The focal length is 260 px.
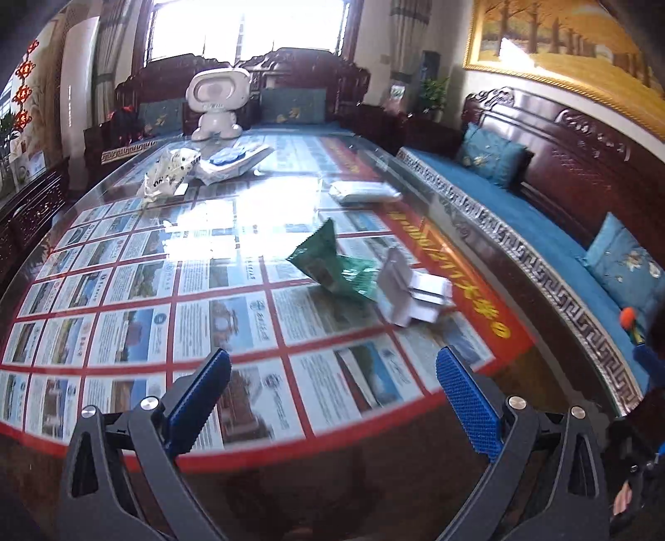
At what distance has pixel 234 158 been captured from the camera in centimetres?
48.2

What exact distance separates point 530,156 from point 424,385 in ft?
5.177

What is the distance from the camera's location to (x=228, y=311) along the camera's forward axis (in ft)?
0.770

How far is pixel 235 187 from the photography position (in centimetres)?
46.1

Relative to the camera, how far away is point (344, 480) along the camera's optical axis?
136 millimetres

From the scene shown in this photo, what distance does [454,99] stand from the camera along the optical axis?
1.571 meters

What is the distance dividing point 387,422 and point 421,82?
2.309 meters

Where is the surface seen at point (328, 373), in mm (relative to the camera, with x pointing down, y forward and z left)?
(79, 202, 5)

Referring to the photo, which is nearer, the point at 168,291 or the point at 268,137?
the point at 168,291

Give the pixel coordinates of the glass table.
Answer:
[233,258]

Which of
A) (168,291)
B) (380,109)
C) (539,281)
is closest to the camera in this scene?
(168,291)

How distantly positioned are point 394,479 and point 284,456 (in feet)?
0.264

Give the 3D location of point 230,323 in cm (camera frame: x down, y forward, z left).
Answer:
(4.3, 22.4, 9.7)

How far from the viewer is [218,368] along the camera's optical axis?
0.100 m

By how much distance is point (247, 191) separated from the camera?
44.7 centimetres

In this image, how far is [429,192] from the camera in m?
0.595

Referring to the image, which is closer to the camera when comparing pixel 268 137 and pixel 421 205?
pixel 421 205

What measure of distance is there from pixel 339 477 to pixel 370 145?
1.077 meters
